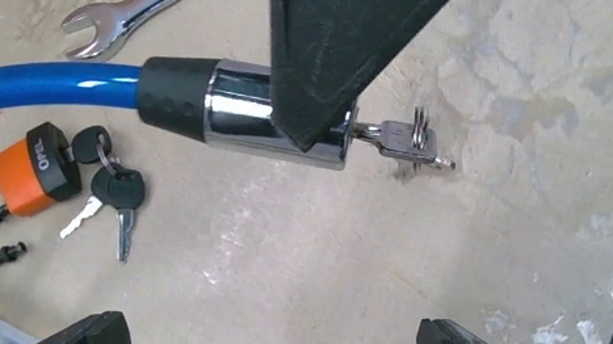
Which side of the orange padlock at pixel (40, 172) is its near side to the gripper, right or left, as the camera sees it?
right
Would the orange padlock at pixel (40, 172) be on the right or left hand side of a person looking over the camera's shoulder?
left
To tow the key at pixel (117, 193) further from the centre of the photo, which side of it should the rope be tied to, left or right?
left
